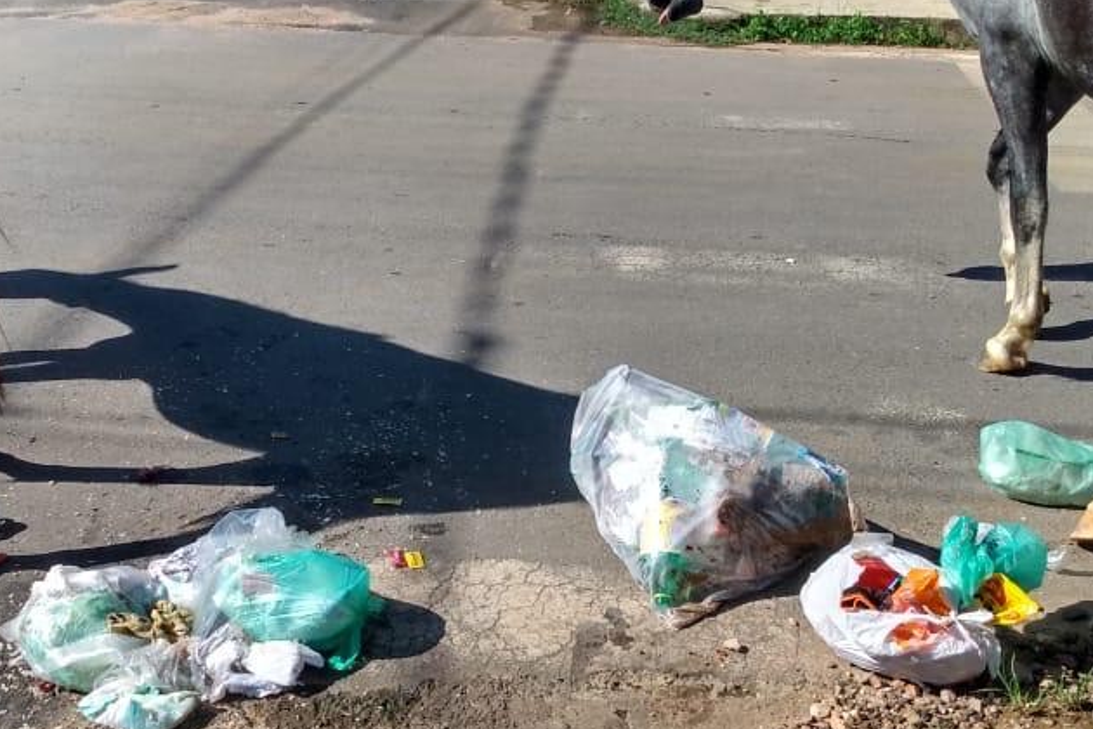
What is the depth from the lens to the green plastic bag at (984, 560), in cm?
345.5
